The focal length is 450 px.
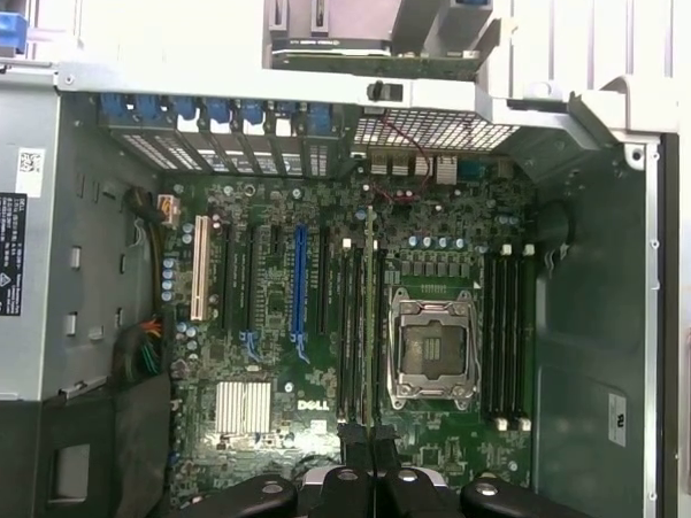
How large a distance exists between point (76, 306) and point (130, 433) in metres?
0.09

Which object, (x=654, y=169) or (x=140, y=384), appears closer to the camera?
(x=654, y=169)

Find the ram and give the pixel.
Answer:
[370,323]

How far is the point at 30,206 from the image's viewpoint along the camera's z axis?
0.771 feet

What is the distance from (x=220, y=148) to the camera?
320 mm

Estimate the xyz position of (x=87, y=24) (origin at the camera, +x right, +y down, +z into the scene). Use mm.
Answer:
(-232, -211, 409)

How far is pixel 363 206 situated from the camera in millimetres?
392

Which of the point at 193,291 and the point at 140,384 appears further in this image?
the point at 193,291

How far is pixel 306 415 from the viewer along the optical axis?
0.38m

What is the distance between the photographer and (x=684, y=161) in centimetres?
43.6

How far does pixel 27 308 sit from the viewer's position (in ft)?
0.76

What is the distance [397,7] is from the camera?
16.57 inches

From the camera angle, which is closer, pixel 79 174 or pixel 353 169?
pixel 79 174

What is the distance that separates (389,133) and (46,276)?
23.6 centimetres

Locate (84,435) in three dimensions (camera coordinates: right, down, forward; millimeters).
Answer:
(-144, 98, 245)

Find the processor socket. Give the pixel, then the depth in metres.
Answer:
[435, 349], 0.384 metres

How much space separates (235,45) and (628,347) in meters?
0.40

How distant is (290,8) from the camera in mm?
413

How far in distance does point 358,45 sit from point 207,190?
168mm
